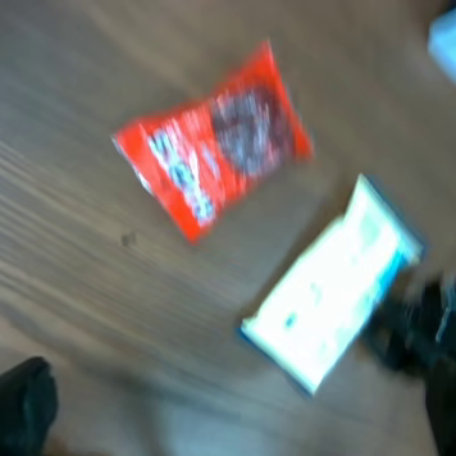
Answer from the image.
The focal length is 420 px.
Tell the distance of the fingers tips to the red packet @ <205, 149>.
about 293 mm
